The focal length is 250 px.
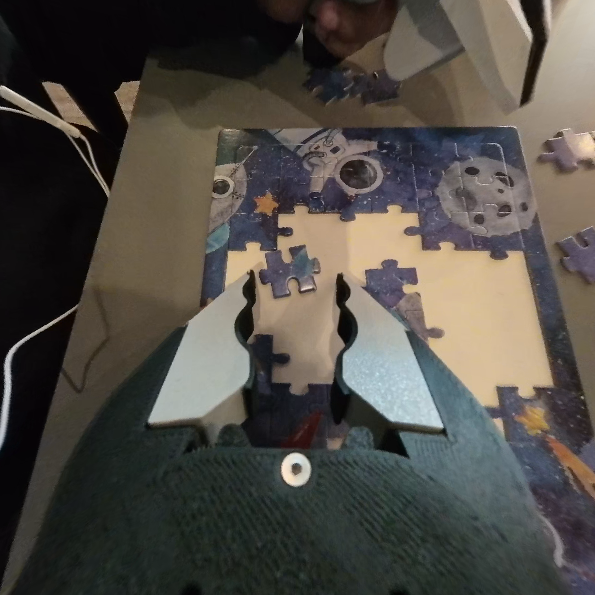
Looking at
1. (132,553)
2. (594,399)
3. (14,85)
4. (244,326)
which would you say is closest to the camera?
(132,553)

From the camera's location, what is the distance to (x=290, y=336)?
5.85 inches

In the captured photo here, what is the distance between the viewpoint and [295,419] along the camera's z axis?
137 millimetres

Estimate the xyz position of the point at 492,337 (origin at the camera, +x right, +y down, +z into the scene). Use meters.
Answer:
(0.114, 0.023, 0.146)

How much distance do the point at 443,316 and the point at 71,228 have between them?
0.248 m

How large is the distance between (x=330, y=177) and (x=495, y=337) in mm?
144

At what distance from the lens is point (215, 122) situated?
0.190 meters

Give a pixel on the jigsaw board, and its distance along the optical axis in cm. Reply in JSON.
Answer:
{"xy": [451, 322], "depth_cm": 14.8}

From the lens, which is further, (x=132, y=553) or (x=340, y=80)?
(x=340, y=80)

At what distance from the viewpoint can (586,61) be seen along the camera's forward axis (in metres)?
0.195

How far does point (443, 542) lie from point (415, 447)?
0.018 metres

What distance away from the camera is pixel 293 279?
0.157m

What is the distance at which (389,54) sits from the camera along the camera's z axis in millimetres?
145

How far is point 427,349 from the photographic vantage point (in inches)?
3.30

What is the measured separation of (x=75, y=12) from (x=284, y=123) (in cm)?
18.8

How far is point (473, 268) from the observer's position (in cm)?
15.6

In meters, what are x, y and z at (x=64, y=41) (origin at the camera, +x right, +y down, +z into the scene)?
(-0.199, -0.218, 0.213)

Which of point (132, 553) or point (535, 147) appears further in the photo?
point (535, 147)
